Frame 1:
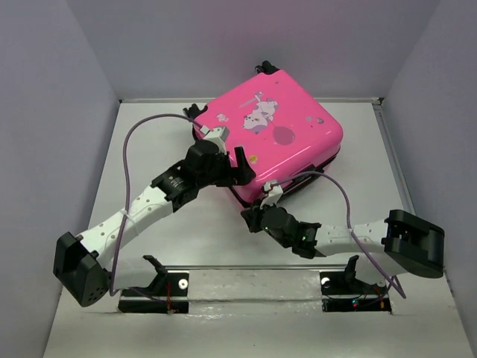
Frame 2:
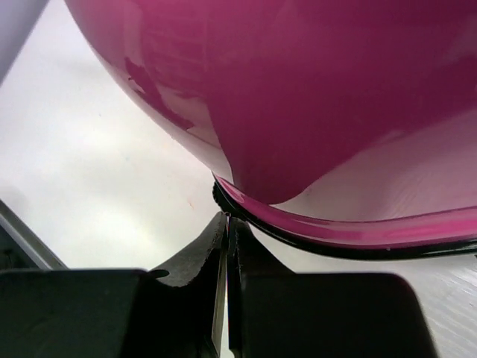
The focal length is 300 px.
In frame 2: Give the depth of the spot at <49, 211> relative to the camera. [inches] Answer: Approximately 13.8 inches.
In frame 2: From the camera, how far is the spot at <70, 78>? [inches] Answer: Approximately 15.7 inches.
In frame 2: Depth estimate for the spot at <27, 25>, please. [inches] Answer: Approximately 19.4 inches.
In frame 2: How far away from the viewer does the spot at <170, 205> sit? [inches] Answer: Approximately 10.9 inches.
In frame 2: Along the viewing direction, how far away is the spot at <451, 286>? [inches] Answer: Approximately 6.9 inches.
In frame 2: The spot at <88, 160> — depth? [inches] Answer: Approximately 13.5 inches.
